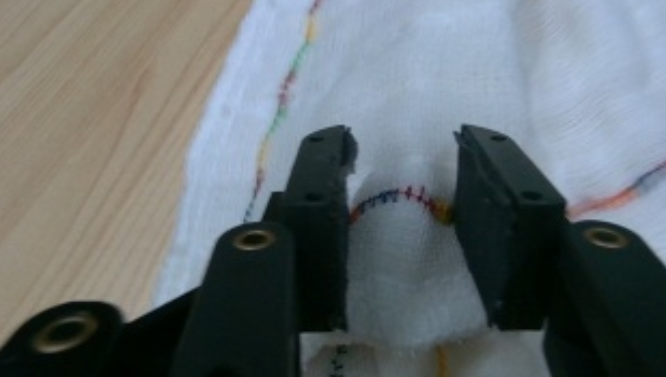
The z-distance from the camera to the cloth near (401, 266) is 106 millimetres.
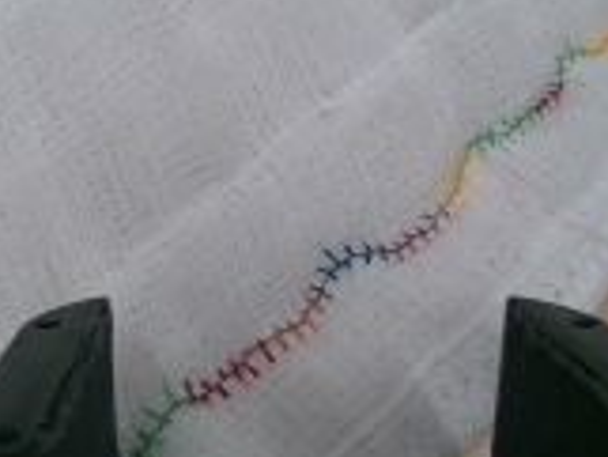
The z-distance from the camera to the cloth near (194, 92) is 134 millimetres.
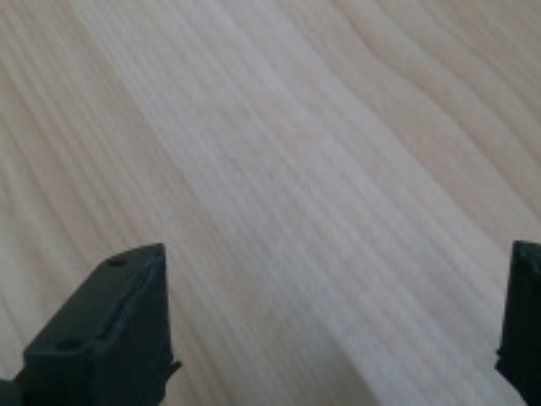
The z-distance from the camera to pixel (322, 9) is 170 millimetres.
